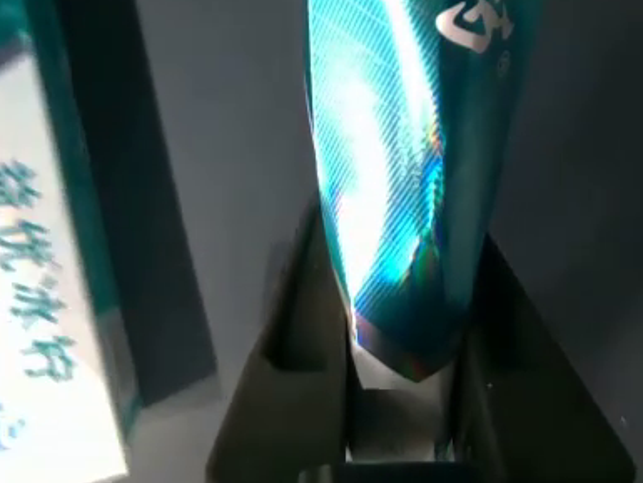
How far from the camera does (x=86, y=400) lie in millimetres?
124

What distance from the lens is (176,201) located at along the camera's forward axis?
0.18 m

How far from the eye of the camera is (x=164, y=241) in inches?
6.95

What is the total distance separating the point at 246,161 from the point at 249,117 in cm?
1.4

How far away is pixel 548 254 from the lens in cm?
20.4

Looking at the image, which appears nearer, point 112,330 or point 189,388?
point 112,330

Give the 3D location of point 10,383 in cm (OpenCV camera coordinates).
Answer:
(-6.6, 3.0, 12.0)

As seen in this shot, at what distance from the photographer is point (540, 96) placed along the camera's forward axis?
20.3 centimetres

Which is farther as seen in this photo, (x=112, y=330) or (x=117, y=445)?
(x=112, y=330)

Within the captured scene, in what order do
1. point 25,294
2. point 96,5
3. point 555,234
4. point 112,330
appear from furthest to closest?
point 555,234, point 96,5, point 112,330, point 25,294

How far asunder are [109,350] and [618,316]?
0.18 meters

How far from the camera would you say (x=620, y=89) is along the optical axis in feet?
0.68

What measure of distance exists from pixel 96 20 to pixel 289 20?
6.1cm

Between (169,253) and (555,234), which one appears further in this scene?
(555,234)

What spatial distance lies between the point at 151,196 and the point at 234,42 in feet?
0.19

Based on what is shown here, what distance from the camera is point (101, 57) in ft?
0.57

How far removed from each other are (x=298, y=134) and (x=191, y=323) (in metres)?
0.07

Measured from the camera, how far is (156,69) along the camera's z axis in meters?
0.17

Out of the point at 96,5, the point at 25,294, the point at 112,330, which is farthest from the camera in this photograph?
the point at 96,5

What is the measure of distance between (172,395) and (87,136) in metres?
0.09

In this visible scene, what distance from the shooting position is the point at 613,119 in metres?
0.21

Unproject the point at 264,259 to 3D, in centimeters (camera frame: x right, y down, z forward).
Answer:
(-1.9, 0.6, 18.3)

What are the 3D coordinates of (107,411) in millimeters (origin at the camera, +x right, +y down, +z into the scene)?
(-47, 38, 125)
